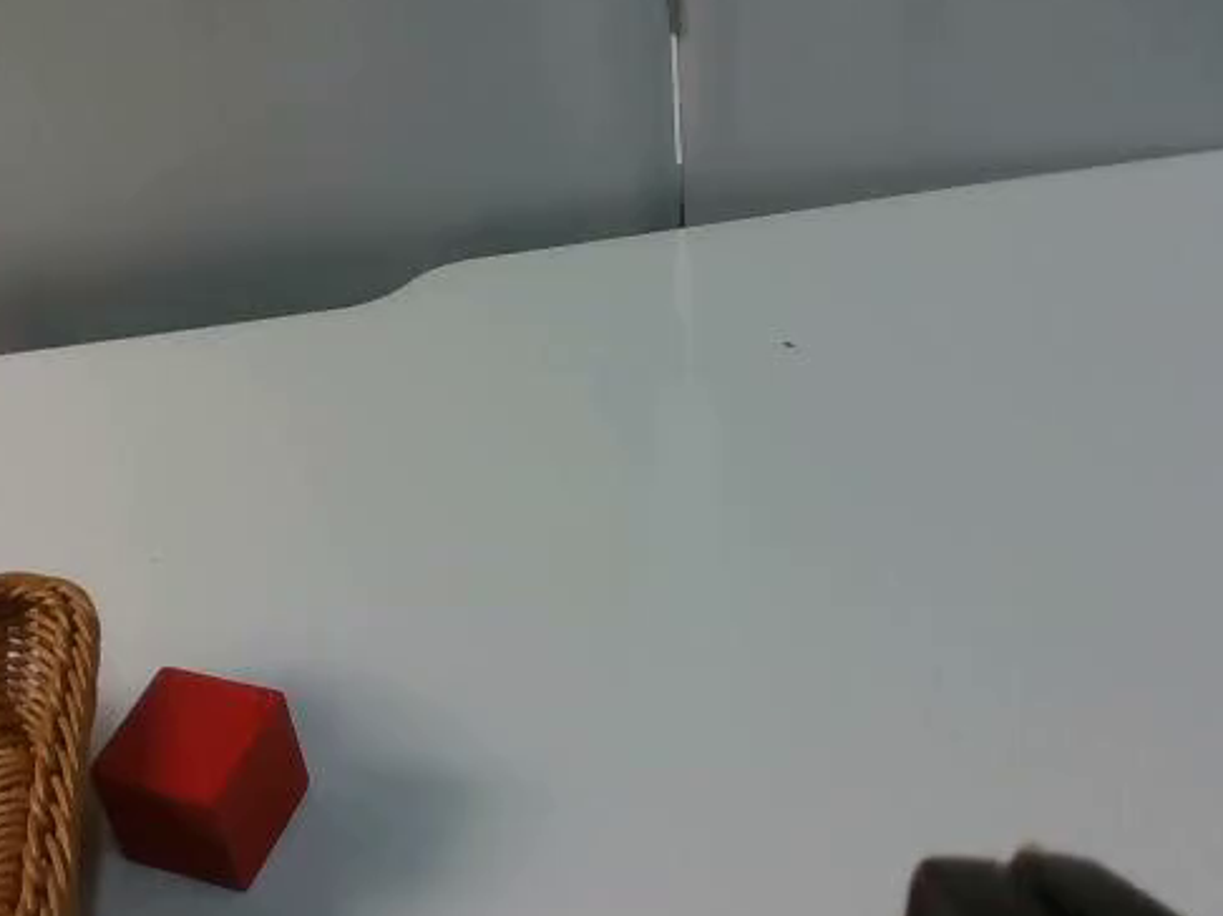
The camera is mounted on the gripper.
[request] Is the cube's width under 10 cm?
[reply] Yes
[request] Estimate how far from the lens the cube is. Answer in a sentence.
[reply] From where the picture was taken, the cube is about 49 cm away.
